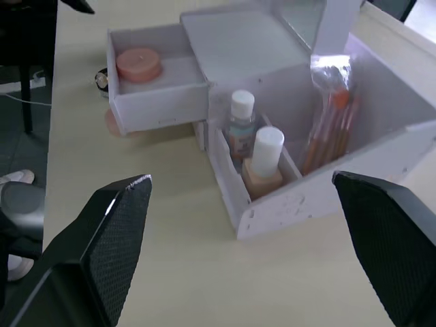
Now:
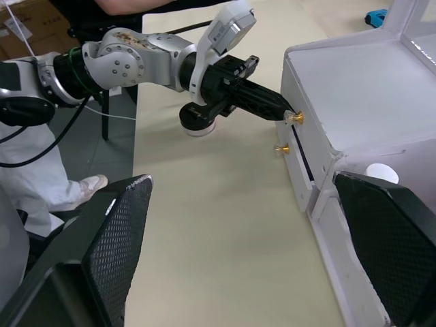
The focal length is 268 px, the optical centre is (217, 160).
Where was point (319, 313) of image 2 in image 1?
[212, 219]
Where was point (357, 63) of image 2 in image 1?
[236, 23]
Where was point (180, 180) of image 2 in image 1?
[94, 133]
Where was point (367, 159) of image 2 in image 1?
[233, 86]
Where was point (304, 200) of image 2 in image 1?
[200, 136]
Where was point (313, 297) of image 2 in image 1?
[208, 209]
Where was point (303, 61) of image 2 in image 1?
[193, 22]
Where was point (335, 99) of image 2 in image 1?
[214, 48]
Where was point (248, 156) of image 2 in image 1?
hidden
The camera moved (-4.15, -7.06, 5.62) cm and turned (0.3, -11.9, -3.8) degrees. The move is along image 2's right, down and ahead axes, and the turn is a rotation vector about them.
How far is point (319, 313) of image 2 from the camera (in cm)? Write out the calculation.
Same point in image 1: (212, 219)
Lens distortion: small
Without the rotation = (212, 219) rotated by (-0.3, 11.9, 3.8) degrees = (264, 223)
Disparity in y = 223 − 313 = -90 px
Pixels from centre = 223 − 160 = 63 px
Depth = (focal length × move down − pixels from centre × move ahead) ÷ disparity = (268 × (-7.06) − 63 × 5.62) ÷ (-90) = (-1892.08 − 354.06) ÷ (-90) = -2246.14 ÷ (-90) = 25.0 cm
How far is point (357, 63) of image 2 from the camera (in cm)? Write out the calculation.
Same point in image 1: (236, 23)
Lens distortion: small
Without the rotation = (236, 23) rotated by (-0.3, 11.9, 3.8) degrees = (303, 23)
Disparity in x = 303 − 357 = -54 px
Pixels from centre = 303 − 217 = 86 px
Depth = (focal length × move right − pixels from centre × move ahead) ÷ disparity = (268 × (-4.15) − 86 × 5.62) ÷ (-54) = (-1112.2 − 483.32) ÷ (-54) = -1595.52 ÷ (-54) = 29.5 cm
